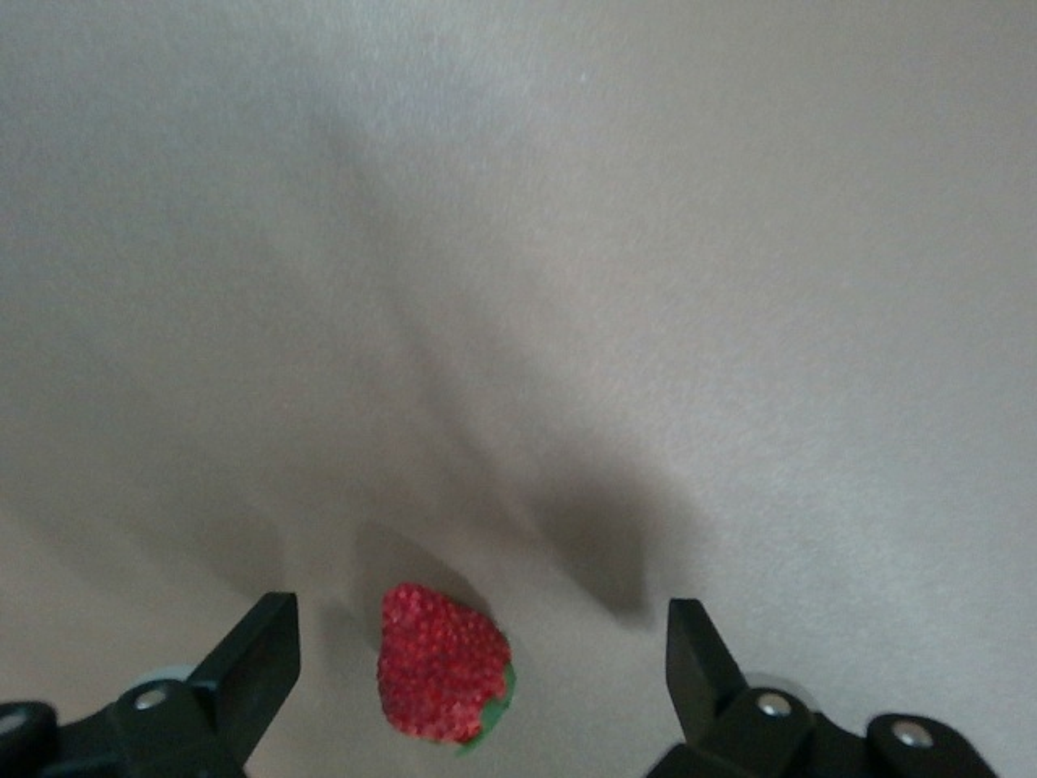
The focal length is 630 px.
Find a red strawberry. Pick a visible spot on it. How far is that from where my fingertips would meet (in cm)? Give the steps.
Where the fingertips would meet: pixel (484, 633), depth: about 16.4 cm
Red strawberry: pixel (444, 660), depth: about 14.3 cm
Ahead = object depth - fingertip depth = 14.3 - 16.4 = -2.1 cm
Right of the fingertips: about -0.8 cm
Down from the fingertips: about -0.2 cm
Distance = sqrt(ahead^2 + right^2 + down^2) = sqrt((-2.1)^2 + (-0.8)^2 + (-0.2)^2) = 2.3 cm
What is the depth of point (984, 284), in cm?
14.7
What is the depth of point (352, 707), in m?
0.163
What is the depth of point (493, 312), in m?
0.150
